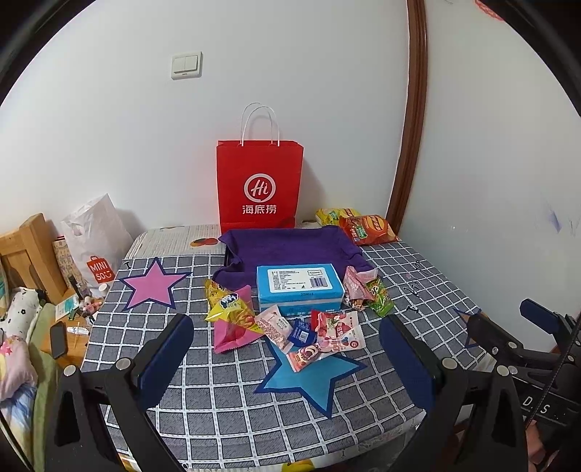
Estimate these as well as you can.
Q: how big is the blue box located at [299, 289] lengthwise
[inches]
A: ~6.2 in.
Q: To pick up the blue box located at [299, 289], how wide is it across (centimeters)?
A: ~9.7 cm.
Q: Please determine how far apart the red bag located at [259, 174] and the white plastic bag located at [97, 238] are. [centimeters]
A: ~50.9 cm.
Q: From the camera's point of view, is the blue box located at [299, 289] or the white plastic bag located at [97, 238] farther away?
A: The white plastic bag.
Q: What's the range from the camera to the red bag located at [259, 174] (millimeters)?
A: ~558 mm.
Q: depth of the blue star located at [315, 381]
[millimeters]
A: ~293 mm.
